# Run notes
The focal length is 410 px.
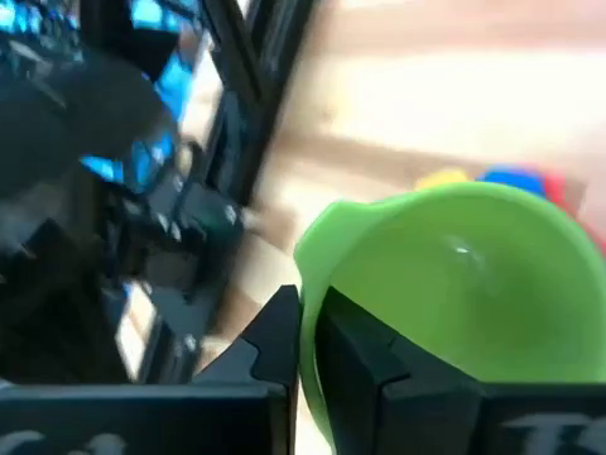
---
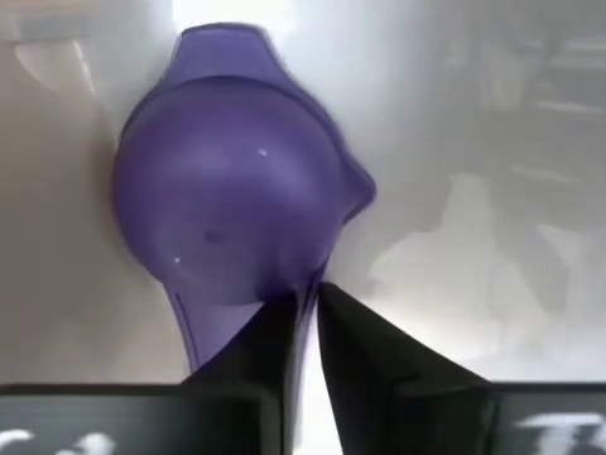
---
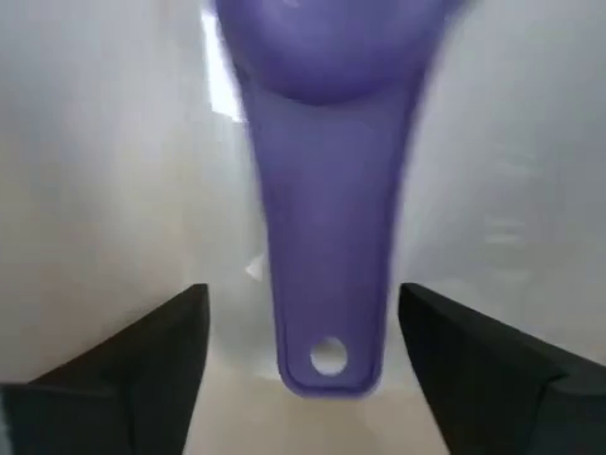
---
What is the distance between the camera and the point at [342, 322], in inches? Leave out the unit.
4.5
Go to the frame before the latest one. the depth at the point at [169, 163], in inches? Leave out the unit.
3.2
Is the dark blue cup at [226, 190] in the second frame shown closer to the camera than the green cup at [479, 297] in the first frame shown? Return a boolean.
true
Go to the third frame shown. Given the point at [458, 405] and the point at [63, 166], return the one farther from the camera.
point at [63, 166]
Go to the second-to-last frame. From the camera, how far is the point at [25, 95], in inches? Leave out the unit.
3.4
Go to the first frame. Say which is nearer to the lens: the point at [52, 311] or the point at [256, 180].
point at [52, 311]
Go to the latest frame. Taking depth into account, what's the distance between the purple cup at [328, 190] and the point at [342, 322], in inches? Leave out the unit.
1.5
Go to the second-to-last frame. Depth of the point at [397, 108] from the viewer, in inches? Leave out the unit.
3.3
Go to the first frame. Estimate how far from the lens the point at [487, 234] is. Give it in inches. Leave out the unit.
4.7
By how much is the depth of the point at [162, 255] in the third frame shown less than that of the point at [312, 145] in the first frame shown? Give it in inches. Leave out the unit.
6.8
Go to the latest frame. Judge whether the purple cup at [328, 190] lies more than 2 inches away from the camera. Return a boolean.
true
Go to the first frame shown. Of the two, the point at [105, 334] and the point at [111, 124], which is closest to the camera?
point at [111, 124]
